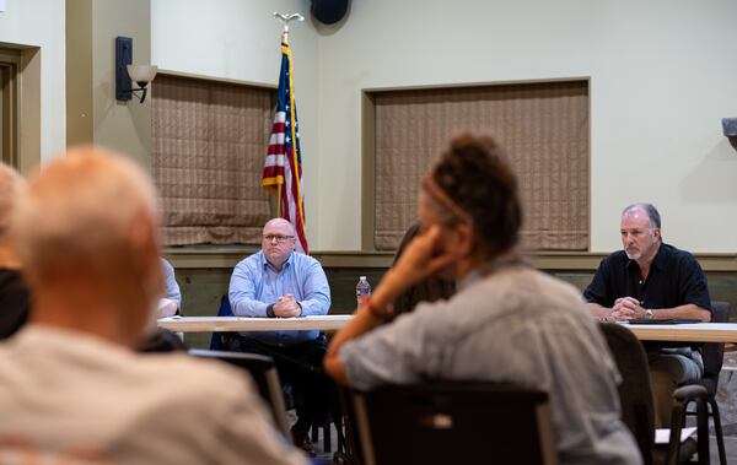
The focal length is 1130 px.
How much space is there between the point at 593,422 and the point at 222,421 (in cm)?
117

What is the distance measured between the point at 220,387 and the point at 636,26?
7.74 meters

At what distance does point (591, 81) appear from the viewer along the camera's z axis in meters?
8.67

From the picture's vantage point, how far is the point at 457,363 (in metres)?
2.26

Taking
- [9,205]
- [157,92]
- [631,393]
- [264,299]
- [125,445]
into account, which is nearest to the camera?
[125,445]

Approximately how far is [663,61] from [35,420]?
7774 millimetres

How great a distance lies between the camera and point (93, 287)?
1.40m

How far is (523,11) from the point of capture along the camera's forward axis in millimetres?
8836

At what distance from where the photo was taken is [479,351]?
7.36ft

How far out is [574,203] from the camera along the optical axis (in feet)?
29.3

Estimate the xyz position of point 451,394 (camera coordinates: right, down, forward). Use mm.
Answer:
(160, 313, 2178)

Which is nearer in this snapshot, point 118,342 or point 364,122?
point 118,342

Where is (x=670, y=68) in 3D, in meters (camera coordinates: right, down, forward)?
(2.26, -1.23, 8.45)

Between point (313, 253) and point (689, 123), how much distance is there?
3211mm

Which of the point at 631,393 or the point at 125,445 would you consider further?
the point at 631,393

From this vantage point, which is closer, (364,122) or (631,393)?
(631,393)

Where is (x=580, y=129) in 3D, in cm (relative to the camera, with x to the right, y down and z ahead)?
(167, -81, 888)

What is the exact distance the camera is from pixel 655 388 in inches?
209

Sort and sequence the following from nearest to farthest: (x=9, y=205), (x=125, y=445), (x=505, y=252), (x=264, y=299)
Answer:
(x=125, y=445), (x=505, y=252), (x=9, y=205), (x=264, y=299)

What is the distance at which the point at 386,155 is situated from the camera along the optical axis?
9.55 m

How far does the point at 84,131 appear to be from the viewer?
7.45 metres

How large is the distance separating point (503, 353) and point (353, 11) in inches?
296

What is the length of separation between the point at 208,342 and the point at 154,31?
2310mm
